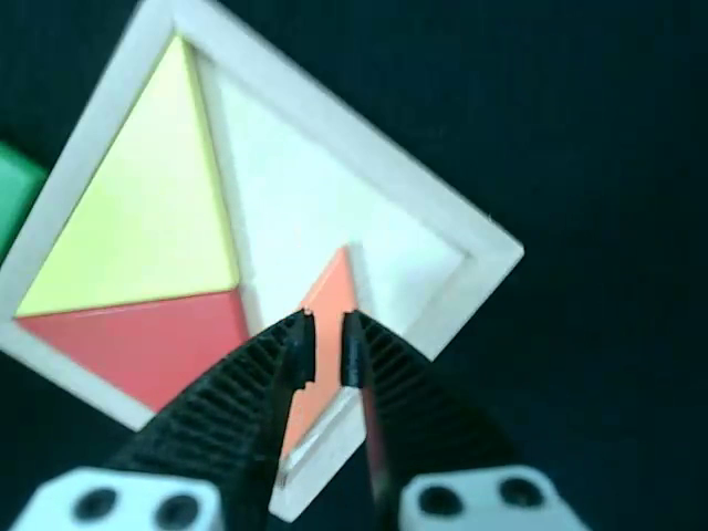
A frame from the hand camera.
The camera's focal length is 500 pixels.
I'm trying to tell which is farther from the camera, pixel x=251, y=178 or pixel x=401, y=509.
pixel x=251, y=178
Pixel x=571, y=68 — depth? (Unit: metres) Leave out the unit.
0.140
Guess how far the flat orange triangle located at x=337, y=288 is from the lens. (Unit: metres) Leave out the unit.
0.157
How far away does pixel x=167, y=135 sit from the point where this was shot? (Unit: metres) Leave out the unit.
0.141
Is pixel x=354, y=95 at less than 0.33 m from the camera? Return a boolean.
true
